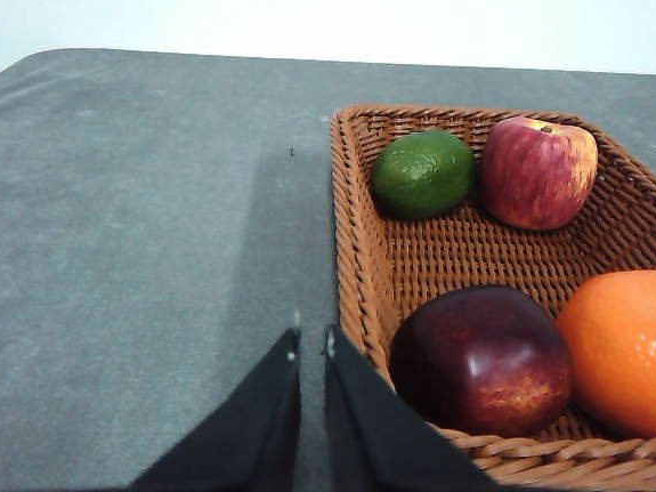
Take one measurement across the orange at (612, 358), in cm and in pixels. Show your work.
Physical span ≈ 6.4 cm
Opposite edges: (612, 273), (612, 426)
Span in pixels = 426 − 273 = 153 px
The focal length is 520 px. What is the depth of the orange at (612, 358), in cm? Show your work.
Depth = focal length × physical span ÷ span in pixels = 520 × 6.4 ÷ 153 = 21.8 cm
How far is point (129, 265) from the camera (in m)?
0.33
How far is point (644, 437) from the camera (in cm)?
20.1
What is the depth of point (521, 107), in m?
0.59
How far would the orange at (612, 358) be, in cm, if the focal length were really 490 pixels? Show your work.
Depth = focal length × physical span ÷ span in pixels = 490 × 6.4 ÷ 153 = 20.5 cm
